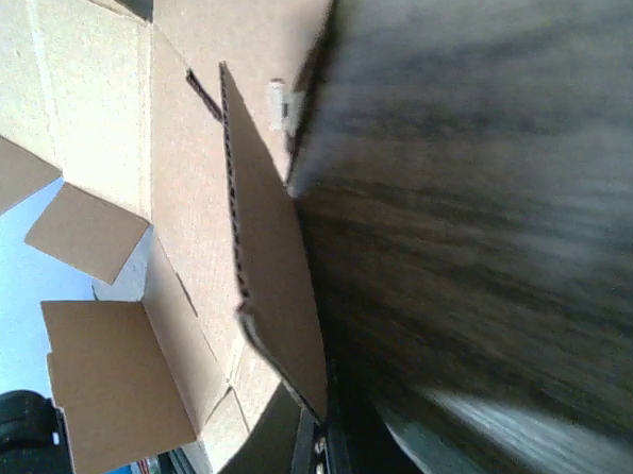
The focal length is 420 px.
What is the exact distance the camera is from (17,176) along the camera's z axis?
0.730ft

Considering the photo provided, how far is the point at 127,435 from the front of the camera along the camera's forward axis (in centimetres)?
20.7

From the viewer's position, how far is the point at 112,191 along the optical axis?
0.229 m

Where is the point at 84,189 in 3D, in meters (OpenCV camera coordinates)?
(-0.134, -0.027, 0.237)

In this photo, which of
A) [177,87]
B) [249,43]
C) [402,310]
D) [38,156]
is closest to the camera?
[402,310]

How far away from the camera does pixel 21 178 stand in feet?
0.731

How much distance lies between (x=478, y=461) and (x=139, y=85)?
17.9cm

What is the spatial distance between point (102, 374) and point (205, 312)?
0.316 ft

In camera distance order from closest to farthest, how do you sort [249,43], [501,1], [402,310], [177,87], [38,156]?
1. [501,1]
2. [402,310]
3. [249,43]
4. [177,87]
5. [38,156]

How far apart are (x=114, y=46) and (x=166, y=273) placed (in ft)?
0.373

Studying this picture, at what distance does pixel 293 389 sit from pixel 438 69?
0.053 metres

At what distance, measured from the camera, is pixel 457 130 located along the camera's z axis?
62 millimetres

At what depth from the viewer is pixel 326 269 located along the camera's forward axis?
0.099 m

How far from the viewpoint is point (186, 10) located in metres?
0.129

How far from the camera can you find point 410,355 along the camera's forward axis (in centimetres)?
8.1

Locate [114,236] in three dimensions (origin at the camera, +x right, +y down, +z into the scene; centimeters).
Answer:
(-11.5, 0.0, 23.5)

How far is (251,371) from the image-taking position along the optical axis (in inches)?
5.87

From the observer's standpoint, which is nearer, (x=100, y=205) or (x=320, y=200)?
(x=320, y=200)

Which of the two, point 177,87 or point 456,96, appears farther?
point 177,87

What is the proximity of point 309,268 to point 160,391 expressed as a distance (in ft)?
0.627

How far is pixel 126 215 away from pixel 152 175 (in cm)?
4.8

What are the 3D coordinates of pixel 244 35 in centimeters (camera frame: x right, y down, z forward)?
(-1.8, -5.1, 10.4)
